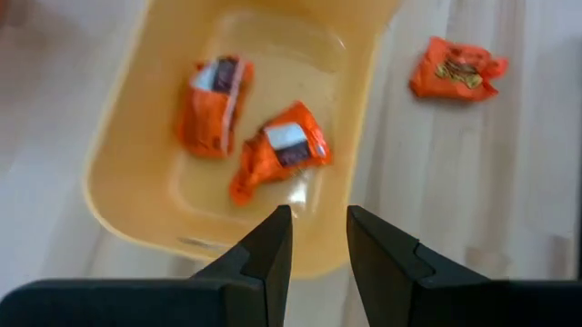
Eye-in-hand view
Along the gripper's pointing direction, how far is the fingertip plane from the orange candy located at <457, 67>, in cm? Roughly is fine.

Approx. 16 cm

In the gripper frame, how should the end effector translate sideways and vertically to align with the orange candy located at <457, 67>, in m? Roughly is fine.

Right 0.13 m, then up 0.05 m

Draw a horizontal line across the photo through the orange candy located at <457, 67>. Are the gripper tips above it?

No

